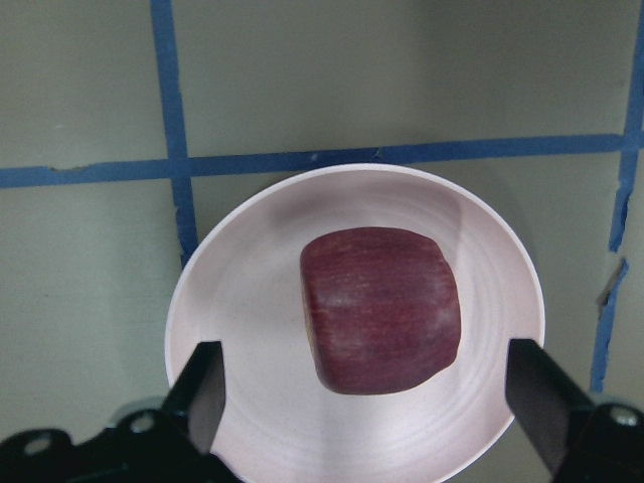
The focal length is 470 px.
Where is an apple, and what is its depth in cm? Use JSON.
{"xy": [379, 310], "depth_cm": 18.4}
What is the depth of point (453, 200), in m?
0.231
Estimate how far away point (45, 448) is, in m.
0.091
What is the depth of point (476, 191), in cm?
25.5
